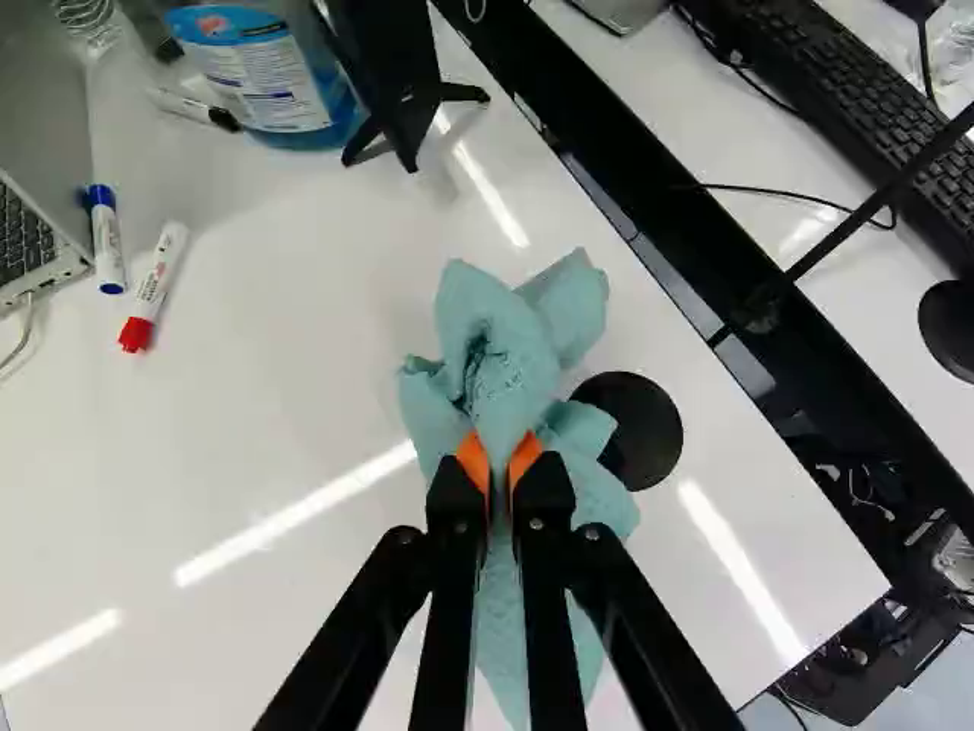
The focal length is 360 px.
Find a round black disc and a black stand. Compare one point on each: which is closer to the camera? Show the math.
Round black disc: at (638, 428), depth ≈ 27.3 cm
Black stand: at (401, 75), depth ≈ 23.8 cm
Comparison: 23.8 < 27.3
Answer: black stand
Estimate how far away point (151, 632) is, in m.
0.25
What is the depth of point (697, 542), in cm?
25.3
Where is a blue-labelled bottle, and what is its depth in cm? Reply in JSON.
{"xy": [257, 69], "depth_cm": 27.6}
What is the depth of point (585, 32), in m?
0.37
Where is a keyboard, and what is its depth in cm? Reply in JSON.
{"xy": [851, 107], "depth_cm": 30.0}
